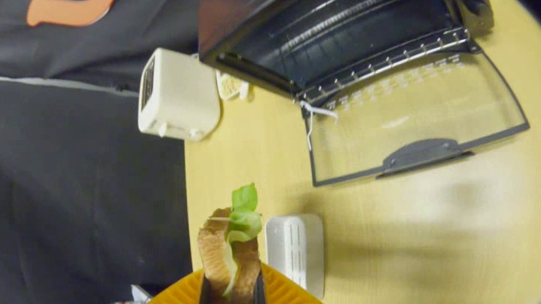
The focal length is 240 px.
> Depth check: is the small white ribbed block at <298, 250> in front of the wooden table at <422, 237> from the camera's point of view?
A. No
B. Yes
A.
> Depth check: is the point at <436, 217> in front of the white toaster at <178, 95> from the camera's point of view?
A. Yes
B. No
A.
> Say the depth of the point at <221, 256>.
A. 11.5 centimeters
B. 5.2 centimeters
A.
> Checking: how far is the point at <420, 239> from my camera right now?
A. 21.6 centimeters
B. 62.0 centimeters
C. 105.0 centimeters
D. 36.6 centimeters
A.
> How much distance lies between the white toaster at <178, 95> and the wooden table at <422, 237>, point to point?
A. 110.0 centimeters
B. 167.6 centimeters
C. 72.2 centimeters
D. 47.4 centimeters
D.
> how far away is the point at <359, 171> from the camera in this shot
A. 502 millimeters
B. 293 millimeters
B.
